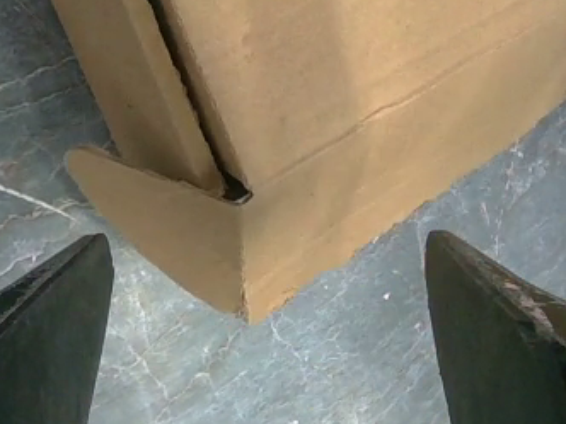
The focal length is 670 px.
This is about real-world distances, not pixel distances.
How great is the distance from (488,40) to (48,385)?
5.62 inches

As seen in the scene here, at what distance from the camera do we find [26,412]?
100mm

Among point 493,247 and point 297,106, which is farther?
point 493,247

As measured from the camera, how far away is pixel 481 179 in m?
0.305

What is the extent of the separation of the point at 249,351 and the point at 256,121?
129 millimetres

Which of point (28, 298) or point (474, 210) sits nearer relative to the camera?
point (28, 298)

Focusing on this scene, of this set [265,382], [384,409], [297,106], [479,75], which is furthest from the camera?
[384,409]

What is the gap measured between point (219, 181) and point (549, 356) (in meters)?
0.088

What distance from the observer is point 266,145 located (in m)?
0.150

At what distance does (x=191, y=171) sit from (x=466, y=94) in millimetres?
86

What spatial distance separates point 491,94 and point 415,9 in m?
0.048

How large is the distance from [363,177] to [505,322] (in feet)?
0.281

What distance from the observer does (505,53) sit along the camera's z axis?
0.190 meters

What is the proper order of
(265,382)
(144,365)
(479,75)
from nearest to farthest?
(479,75) → (144,365) → (265,382)

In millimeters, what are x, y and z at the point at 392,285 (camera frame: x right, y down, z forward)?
(47, 31, 288)

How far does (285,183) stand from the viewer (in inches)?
6.13

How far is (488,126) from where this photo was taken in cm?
21.5

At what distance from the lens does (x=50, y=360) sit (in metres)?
0.109

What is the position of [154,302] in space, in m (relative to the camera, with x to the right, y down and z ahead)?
(-0.043, 0.030, 0.226)

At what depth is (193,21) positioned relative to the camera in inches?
5.34

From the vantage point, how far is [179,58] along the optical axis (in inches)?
5.53

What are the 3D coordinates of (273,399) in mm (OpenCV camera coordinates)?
(-4, 72, 265)

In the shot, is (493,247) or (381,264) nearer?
(381,264)
